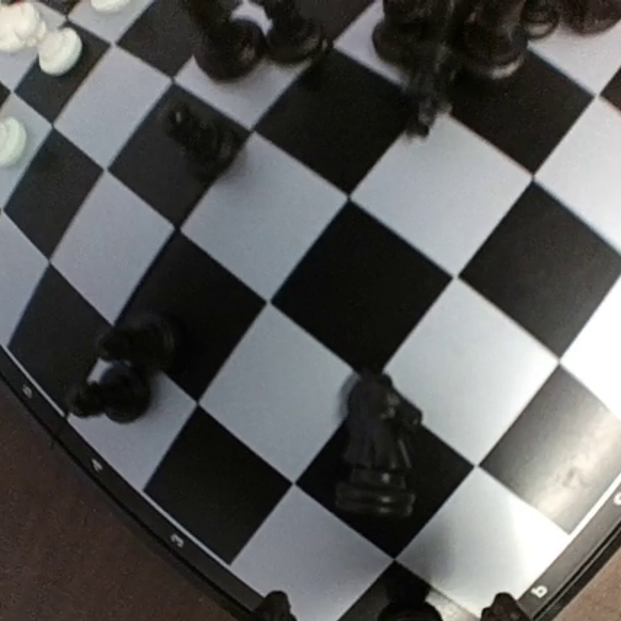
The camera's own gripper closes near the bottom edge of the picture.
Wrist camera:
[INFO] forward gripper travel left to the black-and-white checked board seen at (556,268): 0.046 metres
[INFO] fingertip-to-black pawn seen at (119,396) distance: 0.082 metres
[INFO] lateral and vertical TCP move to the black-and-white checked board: right: 0.039 metres, then up: 0.062 metres
